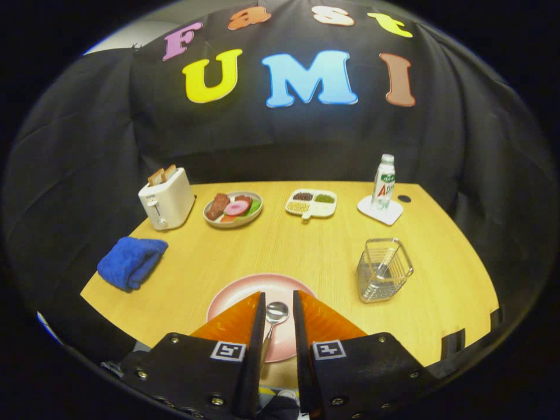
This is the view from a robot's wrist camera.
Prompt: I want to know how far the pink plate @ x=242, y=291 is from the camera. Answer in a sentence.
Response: I'd estimate 33.6 cm.

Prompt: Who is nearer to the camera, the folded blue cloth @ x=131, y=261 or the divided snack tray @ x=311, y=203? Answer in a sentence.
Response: Pretty sure it's the folded blue cloth.

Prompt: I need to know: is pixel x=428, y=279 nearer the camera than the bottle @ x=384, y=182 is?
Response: yes

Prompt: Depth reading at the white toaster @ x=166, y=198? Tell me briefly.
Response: Estimated at 51.7 cm.

